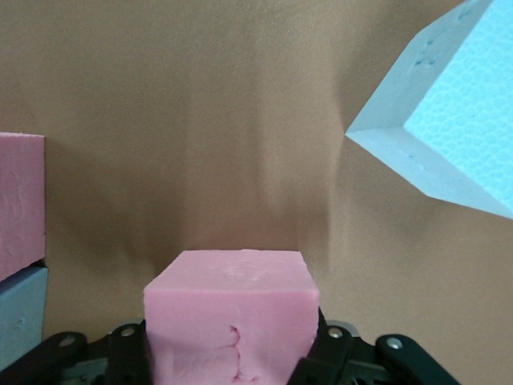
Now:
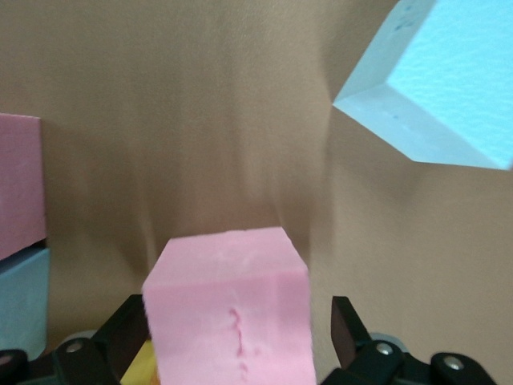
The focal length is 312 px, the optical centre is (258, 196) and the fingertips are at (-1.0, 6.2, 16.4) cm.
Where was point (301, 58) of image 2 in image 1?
[315, 86]
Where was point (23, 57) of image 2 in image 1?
[31, 75]
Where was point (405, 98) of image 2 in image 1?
[423, 143]
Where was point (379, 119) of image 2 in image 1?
[394, 156]
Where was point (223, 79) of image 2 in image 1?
[232, 104]
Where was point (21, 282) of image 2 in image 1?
[17, 303]
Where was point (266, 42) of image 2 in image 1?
[279, 67]
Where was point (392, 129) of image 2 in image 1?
[407, 166]
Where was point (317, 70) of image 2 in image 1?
[331, 99]
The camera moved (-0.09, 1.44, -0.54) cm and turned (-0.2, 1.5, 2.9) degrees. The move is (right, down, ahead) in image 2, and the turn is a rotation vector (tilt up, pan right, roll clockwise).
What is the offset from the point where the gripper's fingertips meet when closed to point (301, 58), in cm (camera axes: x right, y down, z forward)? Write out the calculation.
Match in image 1: (315, 86)
Lens distortion: small
Corrected for the turn = (315, 86) rotated by (0.2, -1.5, -2.9) degrees = (301, 83)
Shift in y = 83 - 58 = 25 px
Pixels from centre = 83 - 196 = -113 px
Depth = (focal length * move down - pixels from centre * move ahead) / shift = (312 * 1.44 - (-113) * (-0.54)) / 25 = (449.28 - 61.02) / 25 = 388.26 / 25 = 15.5 cm
Right of the camera = (x - centre x) * depth / focal length = (301 - 258) * 15.5 / 312 = 2.1 cm
Down from the camera = (y - centre y) * depth / focal length = (58 - 196) * 15.5 / 312 = -6.9 cm
From the fingertips = (right, down, depth) - fingertips = (2.1, -6.9, 15.5) - (-1.0, 6.2, 16.4) = (3.1, -13.1, -0.9) cm
Is that point where the fingertips would close? no
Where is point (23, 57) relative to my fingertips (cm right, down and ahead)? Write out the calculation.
Match in image 1: (31, 75)
Lens distortion: small
Corrected for the turn = (31, 75) rotated by (0.2, -1.5, -2.9) degrees = (12, 83)
Shift in y = 83 - 57 = 26 px
Pixels from centre = 83 - 196 = -113 px
Depth = (focal length * move down - pixels from centre * move ahead) / shift = (312 * 1.44 - (-113) * (-0.54)) / 26 = (449.28 - 61.02) / 26 = 388.26 / 26 = 14.9 cm
Right of the camera ~ -11.4 cm
Down from the camera ~ -6.7 cm
From the fingertips = (right, down, depth) - fingertips = (-11.4, -6.7, 14.9) - (-1.0, 6.2, 16.4) = (-10.4, -12.9, -1.5) cm
Is that point where the fingertips would close? no
